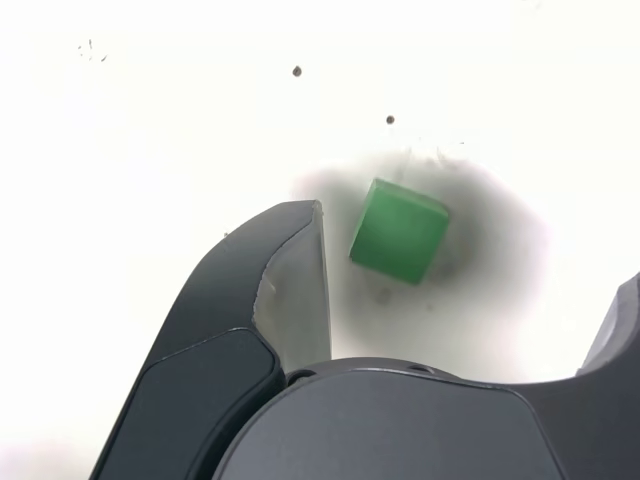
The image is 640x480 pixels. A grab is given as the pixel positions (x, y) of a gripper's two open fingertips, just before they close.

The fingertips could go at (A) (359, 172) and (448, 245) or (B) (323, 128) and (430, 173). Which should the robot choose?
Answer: A

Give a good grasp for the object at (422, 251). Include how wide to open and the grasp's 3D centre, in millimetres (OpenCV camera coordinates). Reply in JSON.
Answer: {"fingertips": [[343, 206], [445, 244]], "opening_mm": 64, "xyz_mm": [45, -9, 227]}

